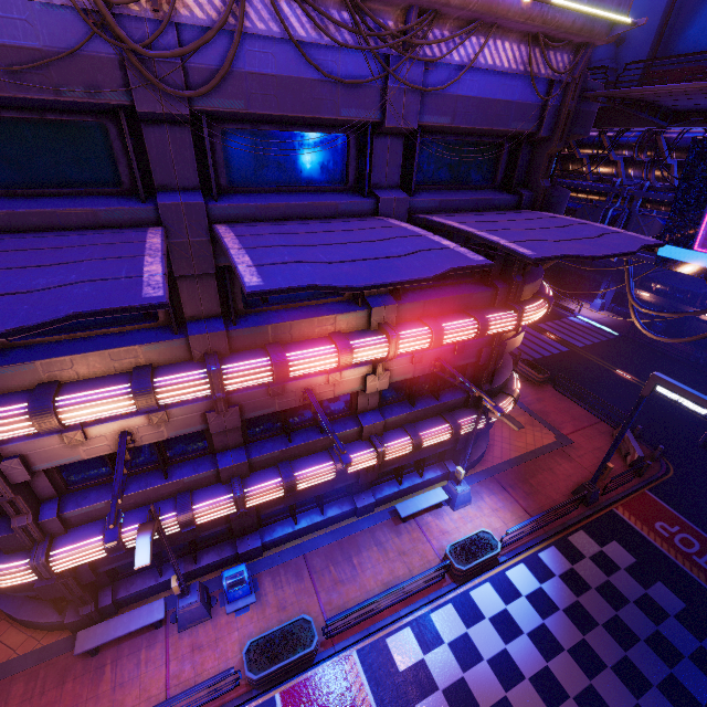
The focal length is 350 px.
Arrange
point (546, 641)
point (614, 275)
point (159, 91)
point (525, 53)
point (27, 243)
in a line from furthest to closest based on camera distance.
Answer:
point (614, 275), point (546, 641), point (525, 53), point (159, 91), point (27, 243)

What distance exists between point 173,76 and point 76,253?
12.0 ft

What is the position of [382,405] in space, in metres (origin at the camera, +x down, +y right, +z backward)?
(2.04, 1.14, -13.76)

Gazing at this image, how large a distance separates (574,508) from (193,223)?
19.1 meters

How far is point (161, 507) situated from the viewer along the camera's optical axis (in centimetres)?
1062

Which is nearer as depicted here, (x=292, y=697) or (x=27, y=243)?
(x=27, y=243)

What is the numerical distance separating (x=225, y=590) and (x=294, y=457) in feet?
16.6

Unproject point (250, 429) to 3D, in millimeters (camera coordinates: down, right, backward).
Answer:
(2527, -3449, -11805)

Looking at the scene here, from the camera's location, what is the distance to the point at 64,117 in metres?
6.36

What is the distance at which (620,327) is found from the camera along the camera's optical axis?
111 ft

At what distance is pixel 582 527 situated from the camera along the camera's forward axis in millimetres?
15969

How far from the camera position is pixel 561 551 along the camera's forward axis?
49.1 feet

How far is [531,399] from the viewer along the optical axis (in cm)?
2359

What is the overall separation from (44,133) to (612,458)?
83.8 feet

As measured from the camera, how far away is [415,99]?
8.09 m

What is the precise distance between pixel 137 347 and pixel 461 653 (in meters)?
13.9

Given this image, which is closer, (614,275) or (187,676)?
(187,676)

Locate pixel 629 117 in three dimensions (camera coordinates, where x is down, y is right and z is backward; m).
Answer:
(-8.29, 9.69, -12.42)

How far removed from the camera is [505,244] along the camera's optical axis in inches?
270

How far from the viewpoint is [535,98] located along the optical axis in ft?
31.1

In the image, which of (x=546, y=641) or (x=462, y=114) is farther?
(x=546, y=641)

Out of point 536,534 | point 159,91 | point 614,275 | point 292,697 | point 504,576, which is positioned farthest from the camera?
point 614,275

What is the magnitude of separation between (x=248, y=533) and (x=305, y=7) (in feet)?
51.3
